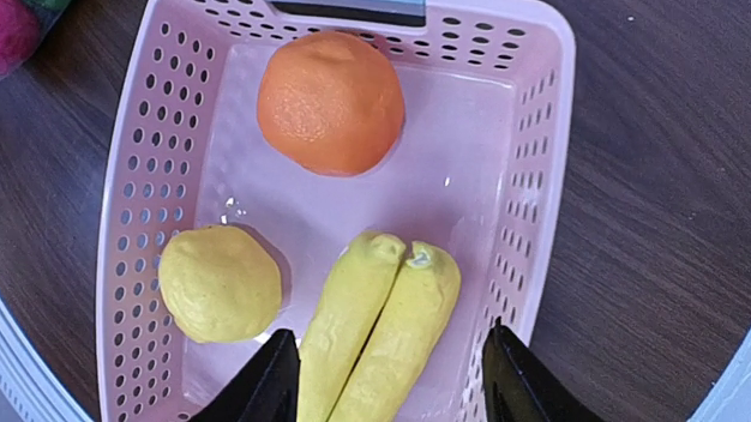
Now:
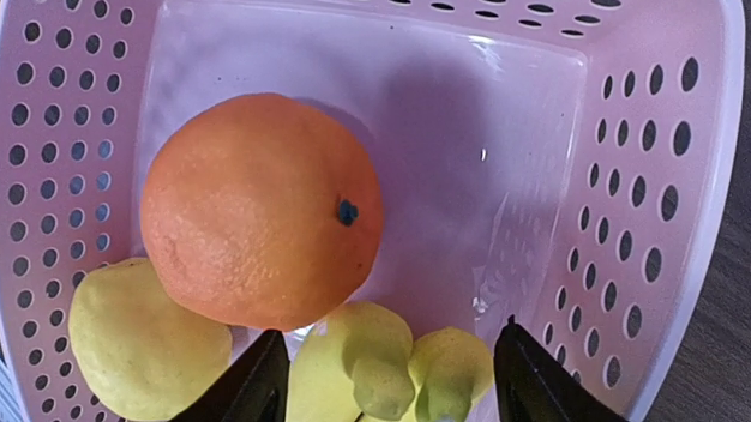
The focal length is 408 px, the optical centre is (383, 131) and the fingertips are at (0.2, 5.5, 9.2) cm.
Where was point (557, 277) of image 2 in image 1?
[502, 222]
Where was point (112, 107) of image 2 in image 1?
[195, 115]
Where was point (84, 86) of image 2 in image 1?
[182, 98]
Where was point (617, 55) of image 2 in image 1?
[526, 79]
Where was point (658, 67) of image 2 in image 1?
[542, 80]
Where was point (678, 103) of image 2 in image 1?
[547, 94]
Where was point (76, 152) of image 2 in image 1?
[171, 143]
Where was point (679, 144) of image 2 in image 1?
[548, 113]
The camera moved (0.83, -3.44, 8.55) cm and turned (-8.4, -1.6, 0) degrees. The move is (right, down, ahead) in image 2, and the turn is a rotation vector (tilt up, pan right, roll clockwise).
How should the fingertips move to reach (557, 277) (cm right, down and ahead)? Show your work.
In image 1: (502, 222)
Lens distortion: large, but it has little effect on this depth
With the camera's turn undone = (502, 222) rotated by (8.4, 1.6, 0) degrees = (512, 161)
Parallax in y = 161 - 277 = -116 px
Pixels from centre = 161 - 131 = 30 px
Depth = (focal length * move down - pixels from centre * move ahead) / parallax = (408 * (-3.44) - 30 * 8.55) / (-116) = (-1403.52 - 256.5) / (-116) = -1660.02 / (-116) = 14.3 cm
Right of the camera ~ 6.8 cm
Down from the camera ~ 5.7 cm
From the fingertips = (right, down, depth) - fingertips = (6.8, 5.7, 14.3) - (0.2, 5.5, 9.2) = (6.6, 0.2, 5.1) cm
If I closed now, would that point be between the fingertips? no
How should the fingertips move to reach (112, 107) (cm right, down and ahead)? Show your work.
In image 1: (195, 115)
Lens distortion: too large to triangulate
Estimated depth ~ 15.3 cm
Right of the camera ~ -12.1 cm
Down from the camera ~ -1.1 cm
From the fingertips = (right, down, depth) - fingertips = (-12.1, -1.1, 15.3) - (0.2, 5.5, 9.2) = (-12.3, -6.6, 6.1) cm
If I closed now, would that point be between the fingertips? no
